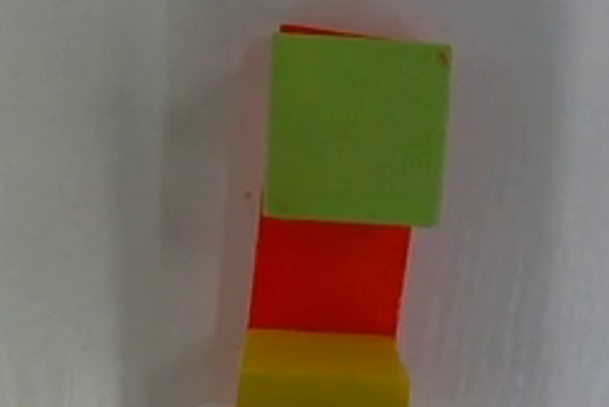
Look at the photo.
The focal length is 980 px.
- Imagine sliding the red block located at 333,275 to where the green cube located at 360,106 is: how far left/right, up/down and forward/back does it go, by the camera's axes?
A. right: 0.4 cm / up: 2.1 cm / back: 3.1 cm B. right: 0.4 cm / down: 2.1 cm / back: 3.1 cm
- A. right: 0.4 cm / up: 2.1 cm / back: 3.1 cm
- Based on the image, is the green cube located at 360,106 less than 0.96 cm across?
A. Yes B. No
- B. No
